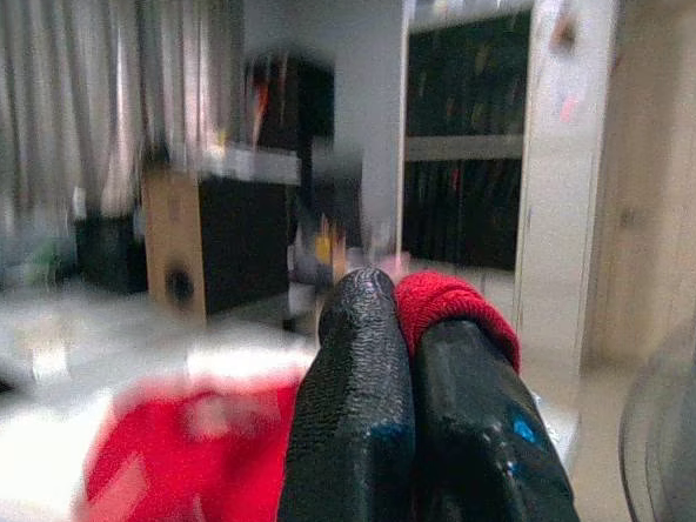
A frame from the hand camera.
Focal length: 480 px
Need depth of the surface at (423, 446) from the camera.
Somewhere near 0.062 meters.

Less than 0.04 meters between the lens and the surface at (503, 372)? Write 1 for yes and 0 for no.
0

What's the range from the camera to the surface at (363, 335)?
It's roughly 0.070 meters from the lens.

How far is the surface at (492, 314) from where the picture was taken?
It's roughly 0.073 meters from the lens.

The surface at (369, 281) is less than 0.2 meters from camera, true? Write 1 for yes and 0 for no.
1

